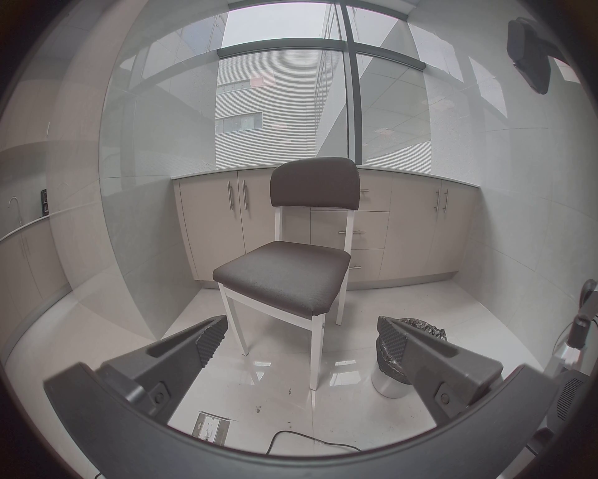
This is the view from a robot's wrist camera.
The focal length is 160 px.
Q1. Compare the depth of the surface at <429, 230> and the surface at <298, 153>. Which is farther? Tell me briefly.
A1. The surface at <298, 153>.

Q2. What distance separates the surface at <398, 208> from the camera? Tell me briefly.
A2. Somewhere near 81.7 cm.

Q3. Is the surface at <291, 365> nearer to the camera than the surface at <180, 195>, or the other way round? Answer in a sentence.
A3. The surface at <291, 365> sits closer.

